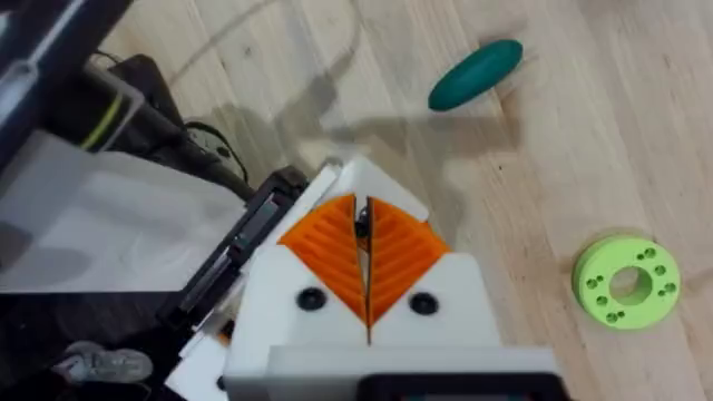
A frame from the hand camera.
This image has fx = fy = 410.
End to end, the dark green vegetable at (477, 76) spans about 92 mm.
From where the picture was taken, the dark green vegetable at (477, 76) is about 347 mm away.
From the image, the width of the dark green vegetable at (477, 76) is estimated at 35 mm.
